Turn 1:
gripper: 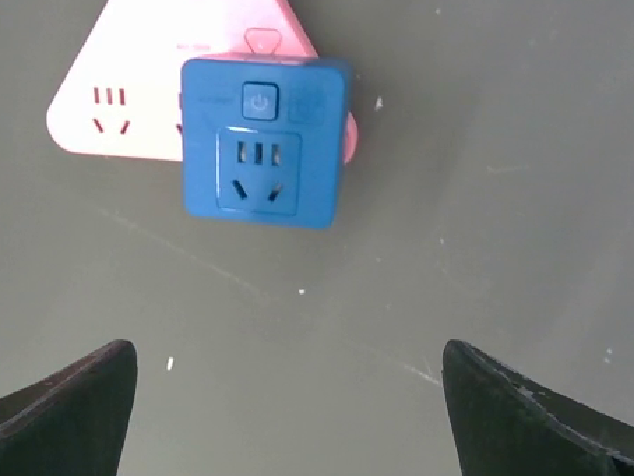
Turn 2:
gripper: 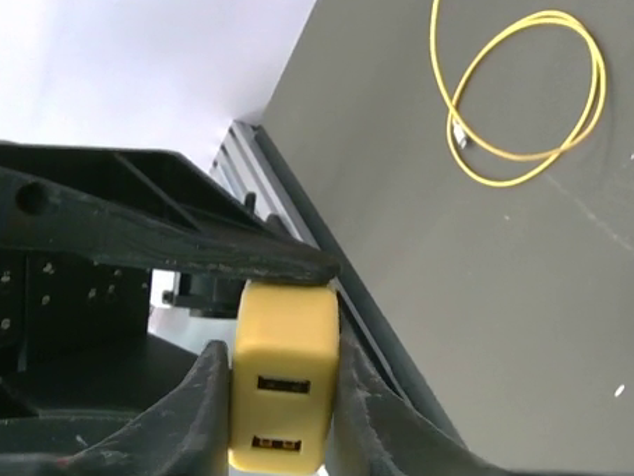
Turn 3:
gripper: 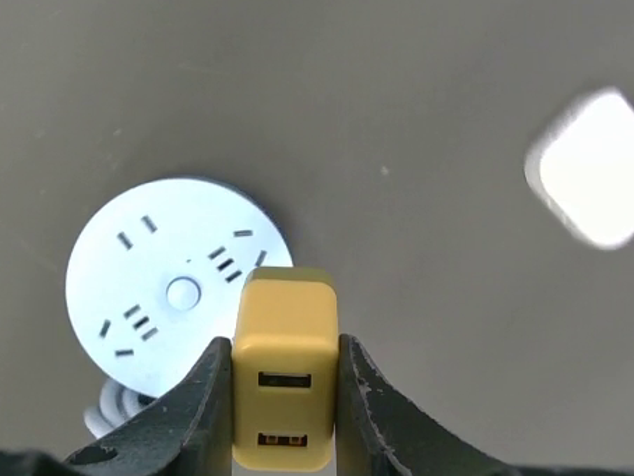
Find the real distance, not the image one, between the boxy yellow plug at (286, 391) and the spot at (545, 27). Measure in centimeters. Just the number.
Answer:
22.7
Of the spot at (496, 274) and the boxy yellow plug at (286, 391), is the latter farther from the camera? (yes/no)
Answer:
no
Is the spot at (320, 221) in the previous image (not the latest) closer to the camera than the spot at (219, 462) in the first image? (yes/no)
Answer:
no
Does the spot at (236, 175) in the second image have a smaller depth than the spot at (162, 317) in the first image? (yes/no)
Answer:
no
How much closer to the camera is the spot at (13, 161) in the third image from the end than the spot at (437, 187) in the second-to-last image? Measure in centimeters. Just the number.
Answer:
16.8
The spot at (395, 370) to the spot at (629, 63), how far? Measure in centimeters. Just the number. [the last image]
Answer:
19.3
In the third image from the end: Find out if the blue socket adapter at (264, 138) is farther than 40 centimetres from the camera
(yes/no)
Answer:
no
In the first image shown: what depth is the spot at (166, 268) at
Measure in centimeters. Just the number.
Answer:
30.6
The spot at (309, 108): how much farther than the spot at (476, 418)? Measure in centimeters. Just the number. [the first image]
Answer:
7.8
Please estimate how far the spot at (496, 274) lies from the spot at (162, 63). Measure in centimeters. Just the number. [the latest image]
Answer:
19.5
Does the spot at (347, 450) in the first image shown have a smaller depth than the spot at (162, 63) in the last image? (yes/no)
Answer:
no
